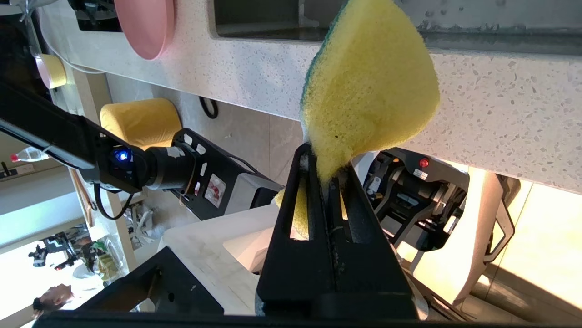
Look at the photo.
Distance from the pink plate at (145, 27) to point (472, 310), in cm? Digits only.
140.4
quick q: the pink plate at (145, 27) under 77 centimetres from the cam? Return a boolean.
True
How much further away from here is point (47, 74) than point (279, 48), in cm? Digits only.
64.5
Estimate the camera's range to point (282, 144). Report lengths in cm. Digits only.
167.0
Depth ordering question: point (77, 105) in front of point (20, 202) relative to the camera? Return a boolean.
True
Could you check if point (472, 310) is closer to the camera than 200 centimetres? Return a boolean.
True
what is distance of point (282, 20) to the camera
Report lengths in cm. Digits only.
55.8
